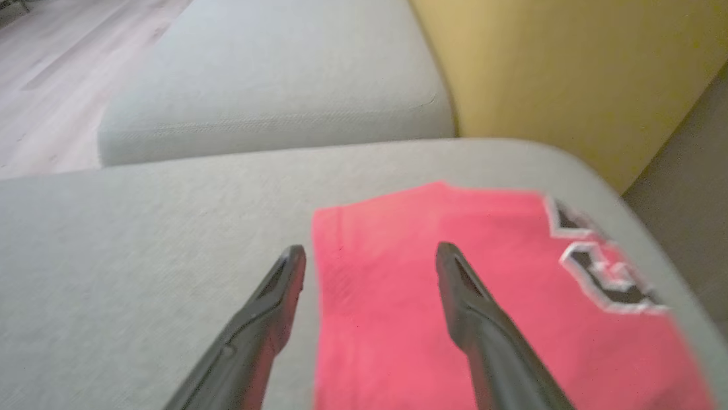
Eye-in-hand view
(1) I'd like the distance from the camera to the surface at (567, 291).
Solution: about 16.1 cm
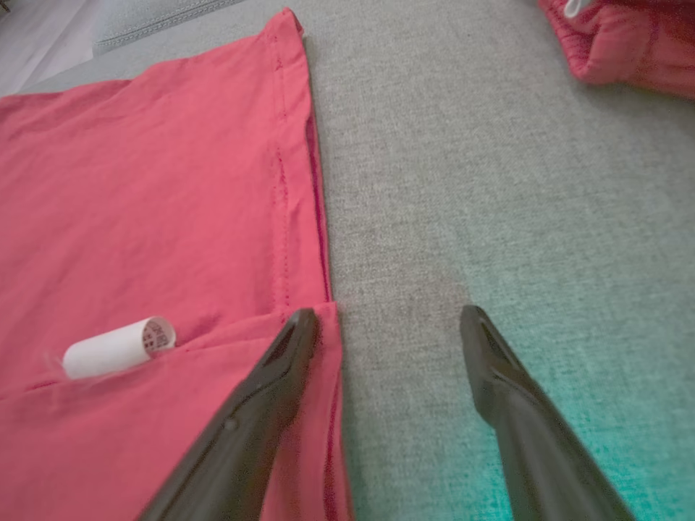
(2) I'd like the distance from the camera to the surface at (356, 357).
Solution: about 10.2 cm
